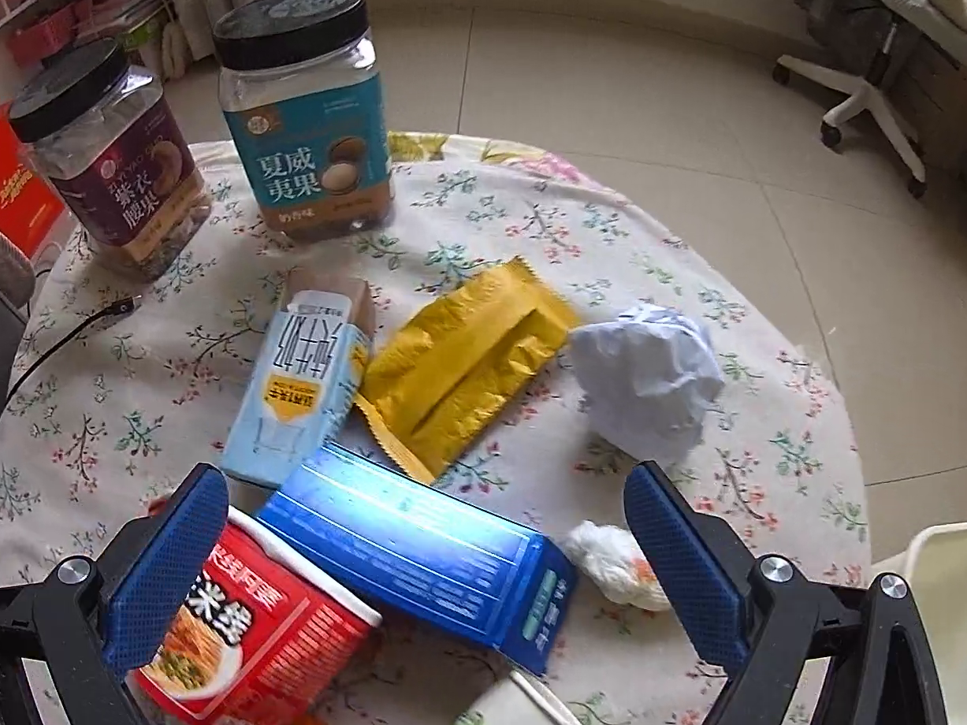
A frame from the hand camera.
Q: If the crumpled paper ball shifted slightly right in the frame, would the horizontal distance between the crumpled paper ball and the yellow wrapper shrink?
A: no
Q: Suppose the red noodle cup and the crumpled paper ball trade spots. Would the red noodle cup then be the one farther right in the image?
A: yes
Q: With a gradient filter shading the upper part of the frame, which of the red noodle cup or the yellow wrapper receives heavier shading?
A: the yellow wrapper
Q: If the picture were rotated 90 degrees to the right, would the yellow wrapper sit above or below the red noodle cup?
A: below
